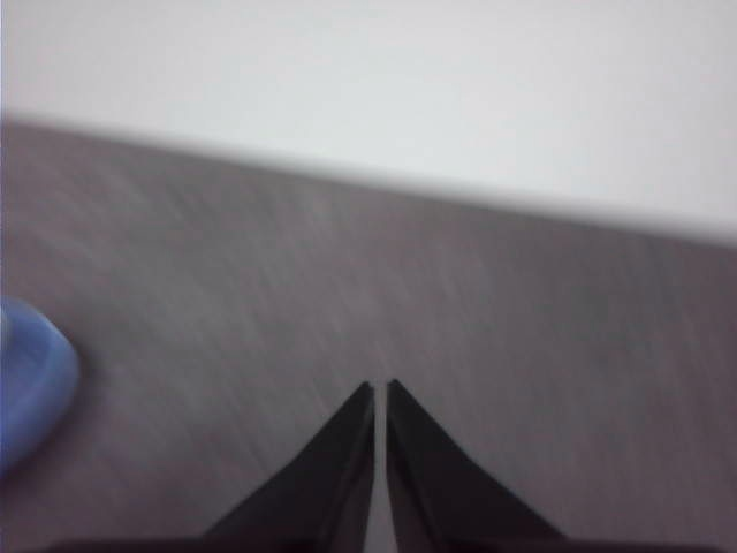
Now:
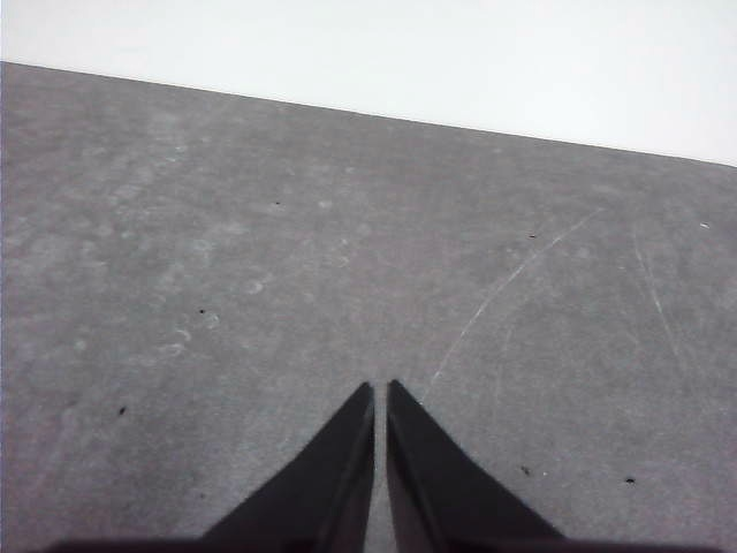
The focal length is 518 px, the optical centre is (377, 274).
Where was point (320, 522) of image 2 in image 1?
on the gripper
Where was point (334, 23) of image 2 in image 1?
[474, 112]
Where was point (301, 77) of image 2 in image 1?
[438, 159]
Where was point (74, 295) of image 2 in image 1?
[237, 357]
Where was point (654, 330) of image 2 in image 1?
out of view
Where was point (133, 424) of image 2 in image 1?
hidden
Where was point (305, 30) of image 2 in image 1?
[447, 118]
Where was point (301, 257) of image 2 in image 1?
[429, 338]
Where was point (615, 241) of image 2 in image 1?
out of view
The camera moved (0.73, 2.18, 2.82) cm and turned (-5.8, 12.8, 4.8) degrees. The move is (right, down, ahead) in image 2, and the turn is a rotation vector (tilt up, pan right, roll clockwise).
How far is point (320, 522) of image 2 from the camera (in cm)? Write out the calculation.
Same point in image 1: it moves with the camera, so can't triangulate
Depth ~ 7.0 cm
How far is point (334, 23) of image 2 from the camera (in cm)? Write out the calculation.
Same point in image 1: (474, 112)
Lens distortion: small
With the camera's turn undone = (474, 112) rotated by (5.8, -12.8, -4.8) degrees = (342, 52)
Shift in y = 52 - 23 = 29 px
Pixels from centre = 52 - 274 = -222 px
Depth = (focal length * move down - pixels from centre * move ahead) / shift = (518 * 2.18 - (-222) * 2.82) / 29 = (1129.24 - (-626.04)) / 29 = 1755.28 / 29 = 60.5 cm
